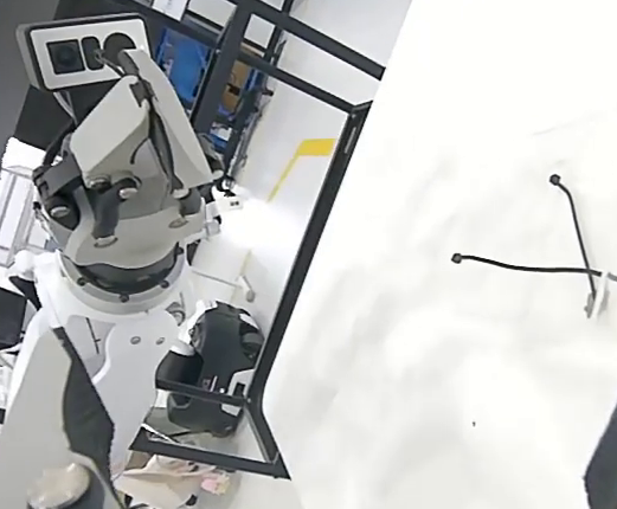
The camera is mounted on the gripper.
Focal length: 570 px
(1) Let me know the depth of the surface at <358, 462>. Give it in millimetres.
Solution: 405 millimetres
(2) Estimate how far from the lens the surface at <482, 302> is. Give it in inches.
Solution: 13.4 inches
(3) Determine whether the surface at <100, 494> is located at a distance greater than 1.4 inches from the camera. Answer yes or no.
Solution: Yes
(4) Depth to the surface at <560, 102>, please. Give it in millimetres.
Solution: 335 millimetres
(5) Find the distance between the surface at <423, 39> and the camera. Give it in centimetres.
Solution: 56.8 centimetres
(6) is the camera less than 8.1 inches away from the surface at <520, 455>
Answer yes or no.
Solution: No
